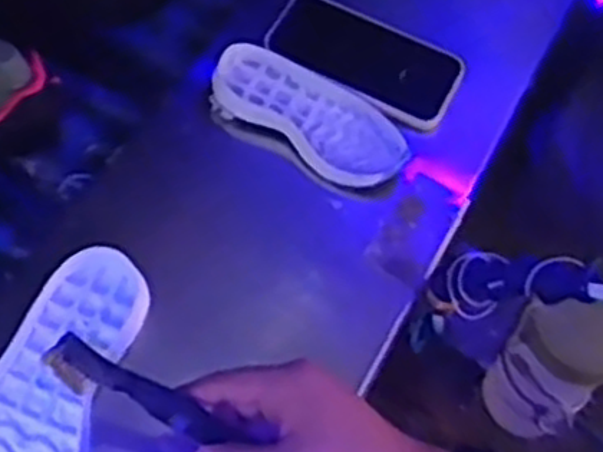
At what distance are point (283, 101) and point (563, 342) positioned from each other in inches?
10.71

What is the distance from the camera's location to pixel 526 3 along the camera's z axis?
96.3 cm

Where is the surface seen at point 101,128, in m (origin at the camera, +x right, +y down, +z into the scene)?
(-0.163, -0.080, 0.788)

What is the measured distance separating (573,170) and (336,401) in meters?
0.449

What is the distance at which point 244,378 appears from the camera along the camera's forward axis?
585 millimetres

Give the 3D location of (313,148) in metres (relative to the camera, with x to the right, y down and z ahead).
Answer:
(0.009, -0.059, 0.730)

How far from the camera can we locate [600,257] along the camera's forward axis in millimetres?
992

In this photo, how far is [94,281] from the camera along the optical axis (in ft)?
2.186

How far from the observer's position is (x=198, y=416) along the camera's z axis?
579 millimetres

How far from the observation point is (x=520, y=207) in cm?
104.0

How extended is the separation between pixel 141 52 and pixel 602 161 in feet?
1.418

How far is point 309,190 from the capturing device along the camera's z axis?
0.739 metres

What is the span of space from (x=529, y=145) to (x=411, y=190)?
29.0 cm

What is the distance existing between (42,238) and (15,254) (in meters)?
0.022

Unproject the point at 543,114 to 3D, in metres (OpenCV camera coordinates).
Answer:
(0.234, -0.109, 0.932)

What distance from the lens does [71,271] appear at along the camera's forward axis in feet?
2.213

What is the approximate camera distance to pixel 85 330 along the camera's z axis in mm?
650
